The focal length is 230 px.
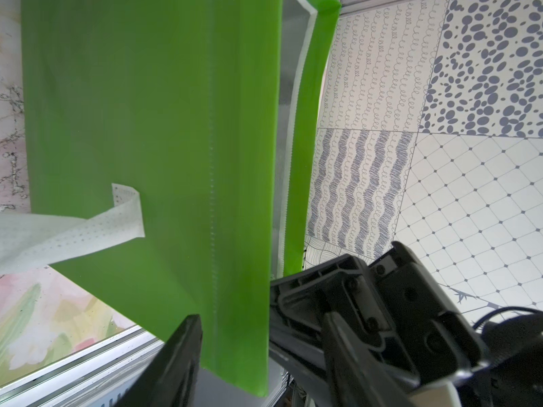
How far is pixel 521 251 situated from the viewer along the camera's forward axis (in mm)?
528

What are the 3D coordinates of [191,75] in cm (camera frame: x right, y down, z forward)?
(-3.3, -4.9, 9.1)

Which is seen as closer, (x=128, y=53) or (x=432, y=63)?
(x=128, y=53)

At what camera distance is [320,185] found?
0.797m

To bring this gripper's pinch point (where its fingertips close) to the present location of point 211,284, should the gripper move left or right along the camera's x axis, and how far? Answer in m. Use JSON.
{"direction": "left", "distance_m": 0.024}

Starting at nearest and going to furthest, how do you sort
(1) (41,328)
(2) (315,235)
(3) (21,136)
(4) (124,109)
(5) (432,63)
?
1. (4) (124,109)
2. (3) (21,136)
3. (1) (41,328)
4. (5) (432,63)
5. (2) (315,235)

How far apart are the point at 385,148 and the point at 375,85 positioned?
0.176 metres

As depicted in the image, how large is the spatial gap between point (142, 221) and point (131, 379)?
39.4 centimetres

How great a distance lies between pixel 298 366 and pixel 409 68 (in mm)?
756

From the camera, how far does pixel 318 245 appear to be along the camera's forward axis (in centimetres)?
81.6

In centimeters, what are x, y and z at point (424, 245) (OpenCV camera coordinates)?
(40.6, 10.4, 63.2)

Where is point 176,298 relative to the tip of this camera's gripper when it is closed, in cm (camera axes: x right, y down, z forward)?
(-4.6, -0.1, 2.5)

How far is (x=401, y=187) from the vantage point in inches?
25.79

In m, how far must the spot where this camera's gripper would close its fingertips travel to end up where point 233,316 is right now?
0.015

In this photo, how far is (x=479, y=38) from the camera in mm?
545

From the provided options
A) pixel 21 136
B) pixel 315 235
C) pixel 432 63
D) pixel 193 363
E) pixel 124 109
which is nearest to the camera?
pixel 193 363

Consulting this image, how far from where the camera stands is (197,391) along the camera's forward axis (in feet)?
1.683

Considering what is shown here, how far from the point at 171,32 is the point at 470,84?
0.722 meters

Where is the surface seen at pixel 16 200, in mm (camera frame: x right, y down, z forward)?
(-260, -3, 221)

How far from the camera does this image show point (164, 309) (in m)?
0.129

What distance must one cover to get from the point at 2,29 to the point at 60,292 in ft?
0.859

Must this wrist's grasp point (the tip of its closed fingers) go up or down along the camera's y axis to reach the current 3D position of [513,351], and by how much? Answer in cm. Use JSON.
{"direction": "down", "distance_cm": 3.4}

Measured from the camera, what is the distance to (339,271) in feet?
0.440

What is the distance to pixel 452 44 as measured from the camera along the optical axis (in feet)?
1.878

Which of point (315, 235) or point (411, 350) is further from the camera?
point (315, 235)

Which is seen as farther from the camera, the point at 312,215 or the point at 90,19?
the point at 312,215

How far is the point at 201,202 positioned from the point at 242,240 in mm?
25
